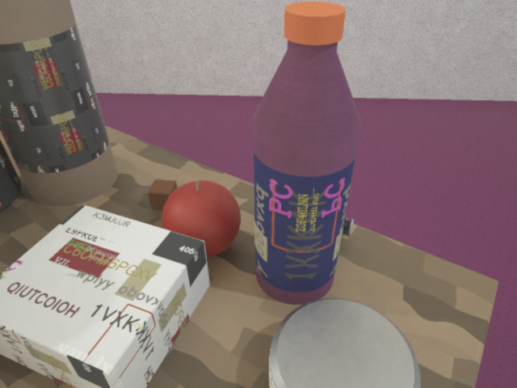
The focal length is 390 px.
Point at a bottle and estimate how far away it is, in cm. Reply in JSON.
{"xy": [304, 158], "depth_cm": 21.1}
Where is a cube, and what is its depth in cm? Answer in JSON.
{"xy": [161, 192], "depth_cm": 36.5}
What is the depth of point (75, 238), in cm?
27.7
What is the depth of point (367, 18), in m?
2.436
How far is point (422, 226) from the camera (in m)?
1.727
